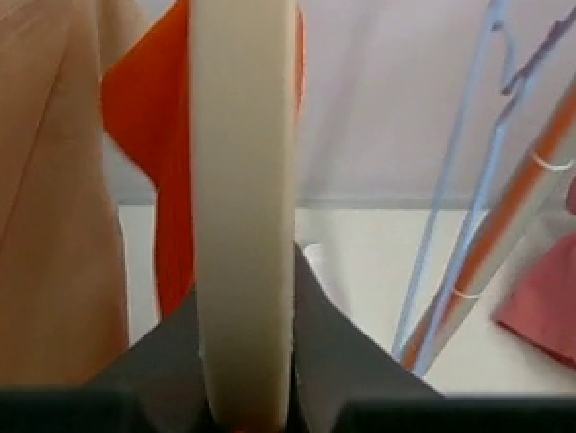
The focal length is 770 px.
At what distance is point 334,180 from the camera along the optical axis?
2.662 feet

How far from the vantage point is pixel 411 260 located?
0.801 m

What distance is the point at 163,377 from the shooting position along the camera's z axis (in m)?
0.083

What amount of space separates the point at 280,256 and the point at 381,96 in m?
0.664

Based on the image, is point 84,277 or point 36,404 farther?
point 84,277

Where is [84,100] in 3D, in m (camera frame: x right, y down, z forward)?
(-0.125, -0.072, 0.462)

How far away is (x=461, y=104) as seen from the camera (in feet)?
2.429

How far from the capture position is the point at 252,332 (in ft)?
0.241

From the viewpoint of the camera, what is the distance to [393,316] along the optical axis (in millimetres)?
755

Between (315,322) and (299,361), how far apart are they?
1.3 cm

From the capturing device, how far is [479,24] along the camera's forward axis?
0.662m

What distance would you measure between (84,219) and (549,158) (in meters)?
0.295

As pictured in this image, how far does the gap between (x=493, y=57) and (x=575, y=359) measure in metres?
0.287

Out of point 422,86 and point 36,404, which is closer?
point 36,404

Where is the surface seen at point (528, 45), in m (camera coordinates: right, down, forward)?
(0.219, -0.156, 0.691)

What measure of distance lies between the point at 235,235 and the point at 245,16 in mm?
20

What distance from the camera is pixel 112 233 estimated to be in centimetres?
52.3

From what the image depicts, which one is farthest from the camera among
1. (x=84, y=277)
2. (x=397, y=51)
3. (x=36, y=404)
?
(x=397, y=51)

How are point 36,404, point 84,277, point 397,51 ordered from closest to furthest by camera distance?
point 36,404
point 84,277
point 397,51

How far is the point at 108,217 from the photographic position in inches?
20.34

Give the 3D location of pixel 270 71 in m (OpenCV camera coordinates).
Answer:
(-0.002, -0.012, 0.064)
